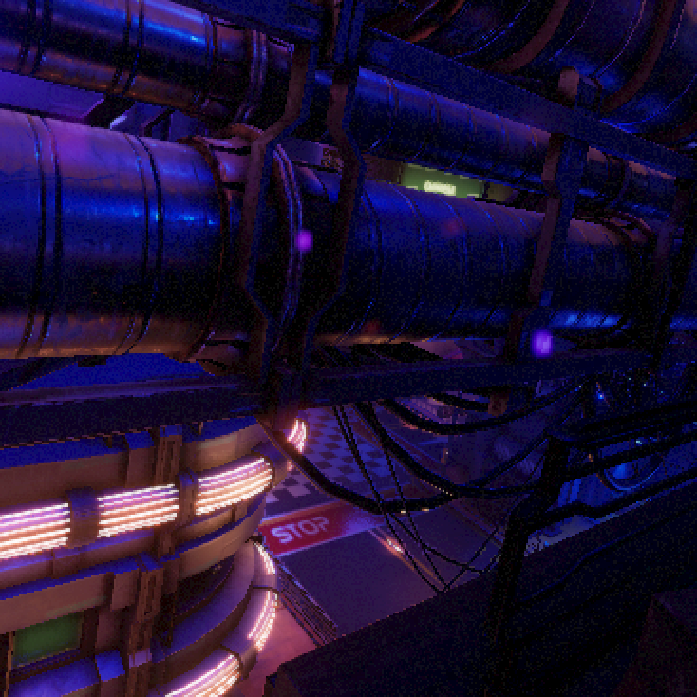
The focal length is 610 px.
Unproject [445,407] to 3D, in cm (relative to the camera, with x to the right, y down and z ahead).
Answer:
(724, 408, 4449)

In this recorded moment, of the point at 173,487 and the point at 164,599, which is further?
the point at 164,599

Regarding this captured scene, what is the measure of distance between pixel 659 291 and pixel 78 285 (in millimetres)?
5812

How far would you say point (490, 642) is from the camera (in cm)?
298

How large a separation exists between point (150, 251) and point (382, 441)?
3199 mm

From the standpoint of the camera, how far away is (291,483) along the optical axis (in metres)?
32.4

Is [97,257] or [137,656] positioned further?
[137,656]

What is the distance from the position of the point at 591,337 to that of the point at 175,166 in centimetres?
536

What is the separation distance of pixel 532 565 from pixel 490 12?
3922mm

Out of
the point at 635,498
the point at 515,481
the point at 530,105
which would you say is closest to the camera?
the point at 635,498

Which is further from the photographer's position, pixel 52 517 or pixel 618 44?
pixel 52 517

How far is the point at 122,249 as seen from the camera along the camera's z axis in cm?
328

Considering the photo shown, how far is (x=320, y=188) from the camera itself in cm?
402

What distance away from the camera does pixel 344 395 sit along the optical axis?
163 inches

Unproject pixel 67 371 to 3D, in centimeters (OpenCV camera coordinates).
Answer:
(-316, 21, 734)

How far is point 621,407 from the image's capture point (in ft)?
29.1

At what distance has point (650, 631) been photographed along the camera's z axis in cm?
203

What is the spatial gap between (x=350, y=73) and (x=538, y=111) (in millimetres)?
1765

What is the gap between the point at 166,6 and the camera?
3.74 metres

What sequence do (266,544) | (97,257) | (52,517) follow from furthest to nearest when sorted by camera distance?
(266,544) → (52,517) → (97,257)

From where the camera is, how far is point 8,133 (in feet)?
10.1

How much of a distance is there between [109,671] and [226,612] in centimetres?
273

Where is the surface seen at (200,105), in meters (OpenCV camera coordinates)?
(-0.99, -1.66, 4.08)
